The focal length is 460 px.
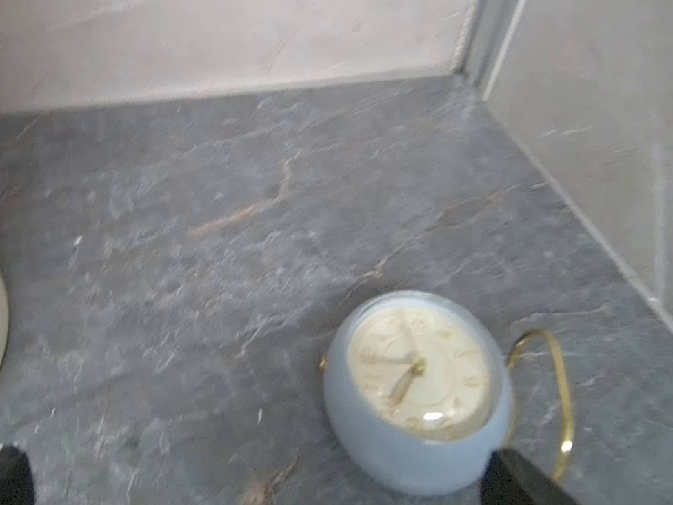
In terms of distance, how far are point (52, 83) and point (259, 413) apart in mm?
360

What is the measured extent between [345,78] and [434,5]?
0.11 metres

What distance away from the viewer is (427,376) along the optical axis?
23.1 cm

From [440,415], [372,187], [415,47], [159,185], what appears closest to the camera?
[440,415]

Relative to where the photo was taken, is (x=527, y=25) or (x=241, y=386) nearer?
(x=241, y=386)

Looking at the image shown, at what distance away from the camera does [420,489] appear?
23.3 centimetres

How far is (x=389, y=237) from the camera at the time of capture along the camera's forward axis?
0.35 m

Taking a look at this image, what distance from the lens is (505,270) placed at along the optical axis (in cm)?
34.2

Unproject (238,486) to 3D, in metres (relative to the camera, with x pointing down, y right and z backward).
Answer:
(0.107, -0.051, -0.237)

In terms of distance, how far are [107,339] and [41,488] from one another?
7.8cm

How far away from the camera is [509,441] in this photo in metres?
0.27

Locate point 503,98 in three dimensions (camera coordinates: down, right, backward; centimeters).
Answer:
(-15.7, 17.4, -52.3)

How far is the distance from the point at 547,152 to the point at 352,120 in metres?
0.19

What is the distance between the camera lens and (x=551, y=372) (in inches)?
11.83

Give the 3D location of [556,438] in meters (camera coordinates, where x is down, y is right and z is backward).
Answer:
(0.089, 0.112, -0.277)

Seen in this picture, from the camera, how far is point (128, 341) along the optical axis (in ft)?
0.89

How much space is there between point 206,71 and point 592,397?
397 millimetres

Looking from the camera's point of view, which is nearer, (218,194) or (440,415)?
(440,415)

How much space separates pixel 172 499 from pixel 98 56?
1.195 ft

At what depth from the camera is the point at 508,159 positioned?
16.43 inches

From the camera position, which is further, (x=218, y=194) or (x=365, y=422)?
(x=218, y=194)

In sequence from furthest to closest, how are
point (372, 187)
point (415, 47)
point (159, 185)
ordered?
point (415, 47) > point (372, 187) > point (159, 185)

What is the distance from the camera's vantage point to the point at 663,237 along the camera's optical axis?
0.39 meters
